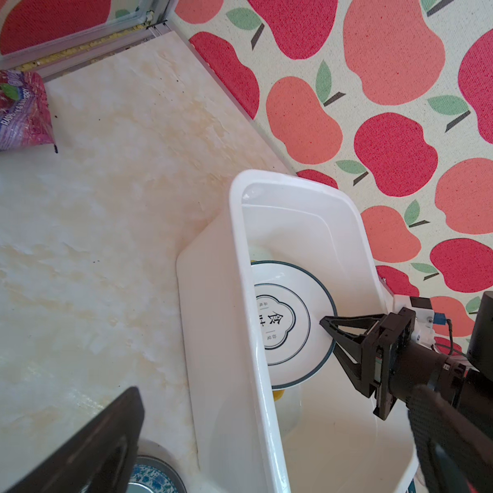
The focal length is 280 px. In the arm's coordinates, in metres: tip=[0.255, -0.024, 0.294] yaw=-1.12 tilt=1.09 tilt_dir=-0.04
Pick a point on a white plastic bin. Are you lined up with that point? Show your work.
White plastic bin: pixel (348, 452)
Where the gripper would land if lowered straight down: (94, 385)
Error right in the picture ≈ 0.278 m
Error up in the picture ≈ -0.075 m
Picture right, in the arm's axes = (cos(yaw), sin(yaw)) = (cos(-1.12), sin(-1.12)) = (0.436, -0.900)
Picture up, in the arm's axes = (-sin(yaw), cos(yaw)) = (0.900, 0.436)
Move = error right × picture right + error up × picture up = 0.278 × (0.436, -0.900) + (-0.075) × (0.900, 0.436) = (0.054, -0.283) m
New position = tip + move = (0.255, -0.024) + (0.054, -0.283) = (0.309, -0.307) m
Length of the move = √(0.054² + (-0.283)²) = 0.288 m
Lined up (within 0.02 m)? 0.288 ≥ 0.02, so no
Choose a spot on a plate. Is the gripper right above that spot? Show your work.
Plate: pixel (293, 298)
Where the gripper would land if lowered straight down: (94, 385)
Error right in the picture ≈ 0.178 m
Error up in the picture ≈ 0.093 m
Picture right, in the arm's axes = (cos(yaw), sin(yaw)) = (cos(-1.12), sin(-1.12)) = (0.436, -0.900)
Picture up, in the arm's axes = (-sin(yaw), cos(yaw)) = (0.900, 0.436)
Move = error right × picture right + error up × picture up = 0.178 × (0.436, -0.900) + 0.093 × (0.900, 0.436) = (0.161, -0.120) m
New position = tip + move = (0.255, -0.024) + (0.161, -0.120) = (0.416, -0.144) m
Length of the move = √(0.161² + (-0.120)²) = 0.201 m
Lined up (within 0.02 m)? 0.201 ≥ 0.02, so no
